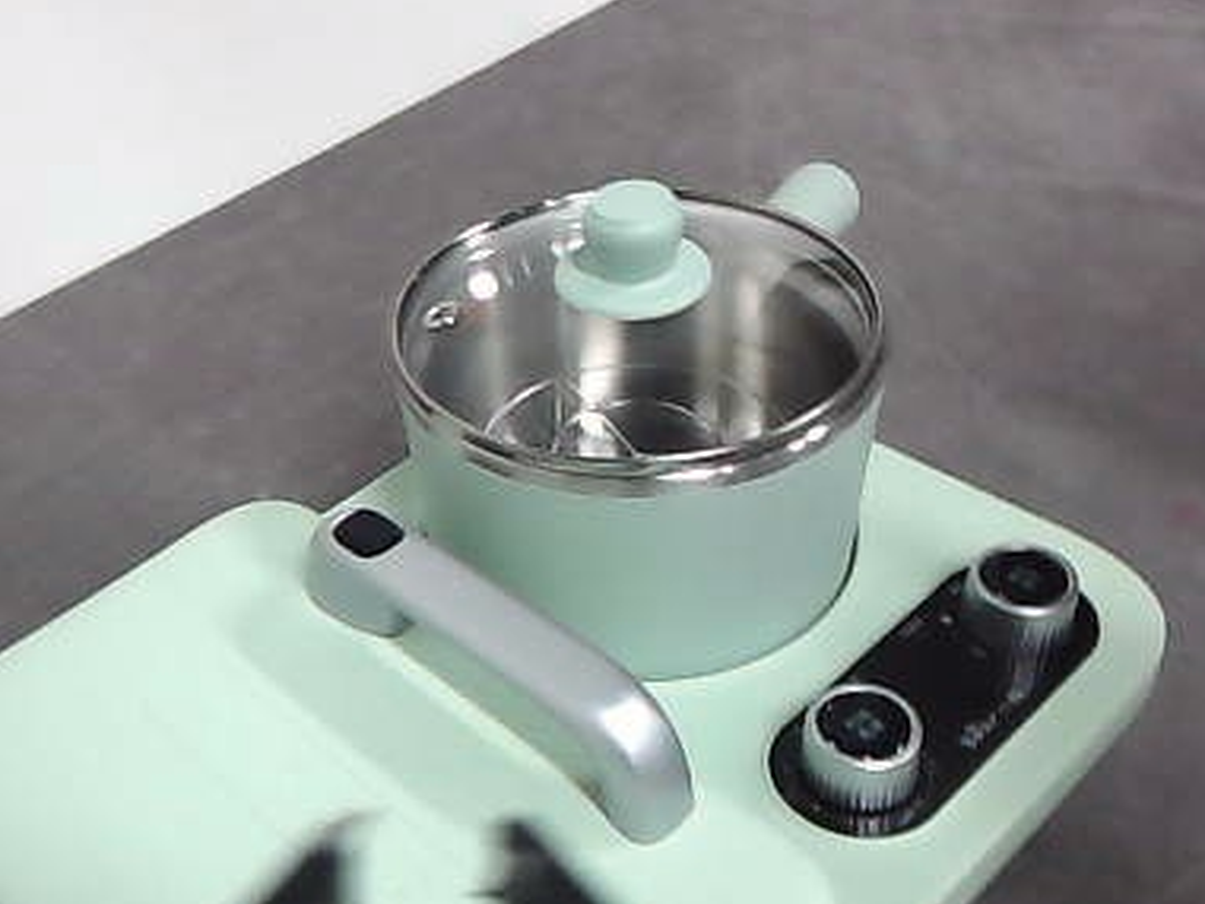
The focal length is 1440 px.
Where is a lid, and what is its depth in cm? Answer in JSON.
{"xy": [632, 331], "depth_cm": 45.9}
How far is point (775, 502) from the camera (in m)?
0.42
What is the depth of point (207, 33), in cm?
79.0
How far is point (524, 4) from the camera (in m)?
0.94
